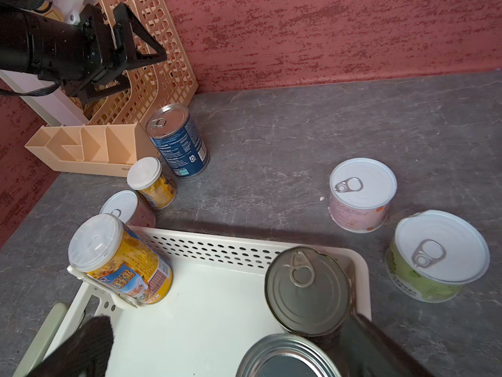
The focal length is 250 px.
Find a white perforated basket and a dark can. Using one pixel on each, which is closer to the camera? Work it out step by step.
White perforated basket: at (184, 340), depth ≈ 33.3 cm
Dark can: at (171, 130), depth ≈ 43.1 cm
Depths: 33.3 < 43.1
Closer: white perforated basket
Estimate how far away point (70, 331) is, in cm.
31.4
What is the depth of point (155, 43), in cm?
33.4
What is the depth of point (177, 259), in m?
0.40
